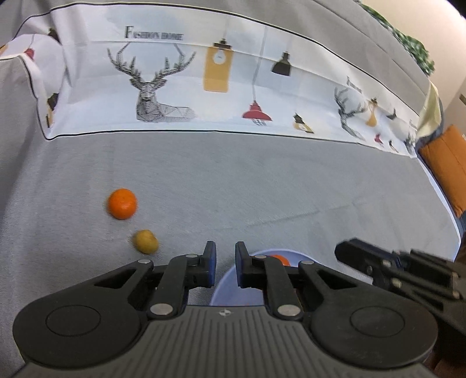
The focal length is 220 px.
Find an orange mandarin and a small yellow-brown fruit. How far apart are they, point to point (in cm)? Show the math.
Orange mandarin: pixel (122, 203), depth ≈ 24.5 cm
Small yellow-brown fruit: pixel (146, 241), depth ≈ 23.2 cm
Gap across the image ≈ 5.5 cm
Depth gap = 24.5 - 23.2 = 1.3 cm
Straight-line distance = √(gap across the image² + depth gap²) = √(5.5² + 1.3²) = 5.7 cm
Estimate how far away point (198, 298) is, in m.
0.231
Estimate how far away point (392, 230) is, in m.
0.411
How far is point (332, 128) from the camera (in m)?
0.606
